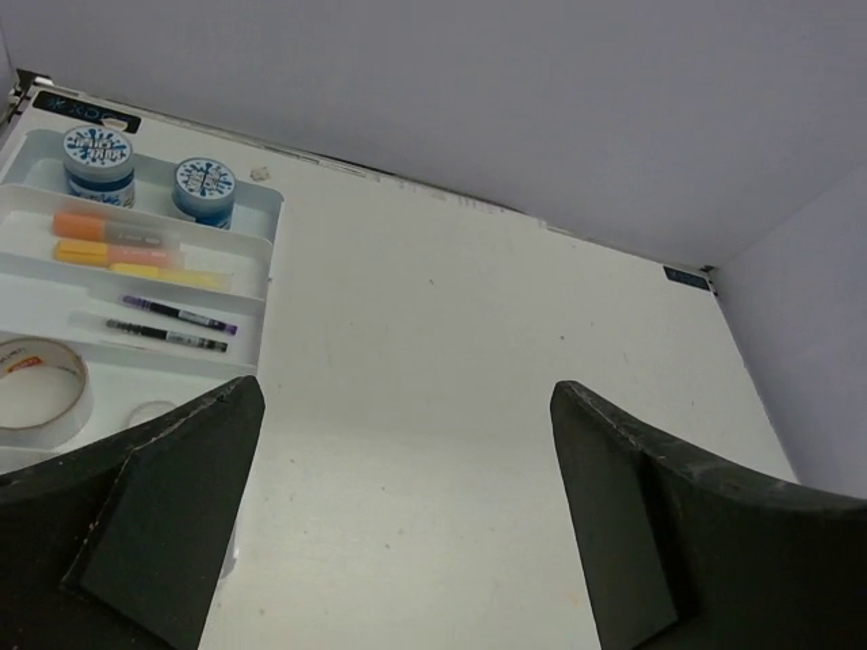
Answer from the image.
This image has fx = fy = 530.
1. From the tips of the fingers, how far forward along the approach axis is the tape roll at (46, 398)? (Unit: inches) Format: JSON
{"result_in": 6.2}
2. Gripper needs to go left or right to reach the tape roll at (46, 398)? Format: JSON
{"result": "left"}
